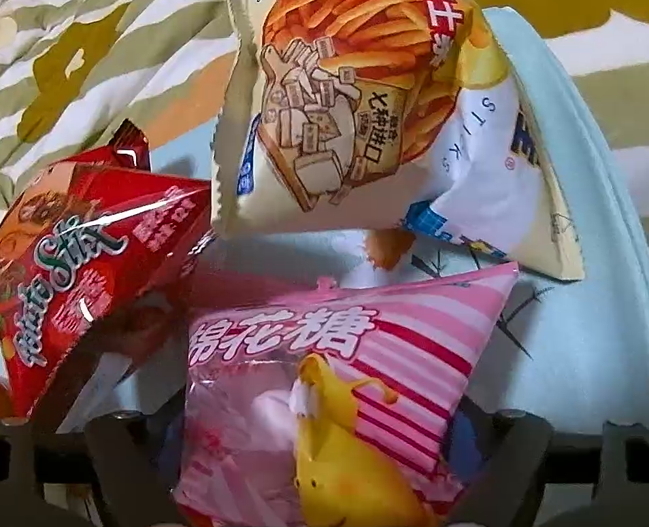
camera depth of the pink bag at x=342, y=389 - 0.104 meters
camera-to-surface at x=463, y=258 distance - 0.173 meters
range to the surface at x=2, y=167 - 0.652 meters
